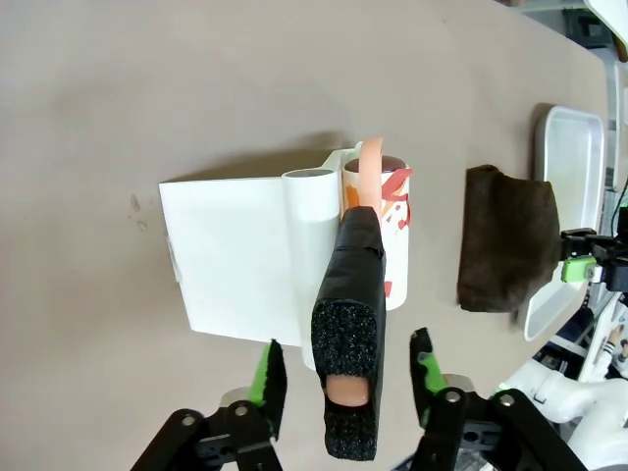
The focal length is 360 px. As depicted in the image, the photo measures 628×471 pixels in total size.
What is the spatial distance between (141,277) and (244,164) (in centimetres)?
9.9

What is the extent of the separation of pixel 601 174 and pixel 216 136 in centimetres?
70.8

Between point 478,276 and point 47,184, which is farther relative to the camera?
point 478,276

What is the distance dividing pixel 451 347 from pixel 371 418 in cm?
34.7

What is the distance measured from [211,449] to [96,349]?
160 mm

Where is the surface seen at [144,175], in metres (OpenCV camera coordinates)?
(-0.101, -0.039, 0.194)

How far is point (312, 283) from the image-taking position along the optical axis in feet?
0.558

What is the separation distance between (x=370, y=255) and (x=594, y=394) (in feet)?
2.841

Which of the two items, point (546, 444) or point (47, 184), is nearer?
point (546, 444)

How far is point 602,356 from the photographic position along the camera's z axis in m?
1.693

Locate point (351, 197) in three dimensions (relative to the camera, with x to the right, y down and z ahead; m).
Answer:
(0.020, -0.022, 0.184)

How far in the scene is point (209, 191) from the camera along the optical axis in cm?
18.9

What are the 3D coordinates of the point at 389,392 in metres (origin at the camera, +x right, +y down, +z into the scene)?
(0.084, 0.171, 0.370)

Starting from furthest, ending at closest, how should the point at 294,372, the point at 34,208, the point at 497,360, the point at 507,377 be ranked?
the point at 507,377, the point at 497,360, the point at 294,372, the point at 34,208

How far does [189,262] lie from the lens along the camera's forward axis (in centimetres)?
21.1

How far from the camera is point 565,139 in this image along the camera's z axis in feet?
1.486

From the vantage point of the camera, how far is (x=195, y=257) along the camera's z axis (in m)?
0.208

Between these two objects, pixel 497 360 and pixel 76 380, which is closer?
pixel 76 380

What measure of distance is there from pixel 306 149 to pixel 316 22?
94 millimetres

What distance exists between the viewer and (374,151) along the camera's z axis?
181 millimetres

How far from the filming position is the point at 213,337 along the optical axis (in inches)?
9.66

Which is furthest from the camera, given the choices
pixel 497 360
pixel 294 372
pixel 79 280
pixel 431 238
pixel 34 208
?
pixel 497 360

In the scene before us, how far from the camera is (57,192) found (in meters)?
0.169
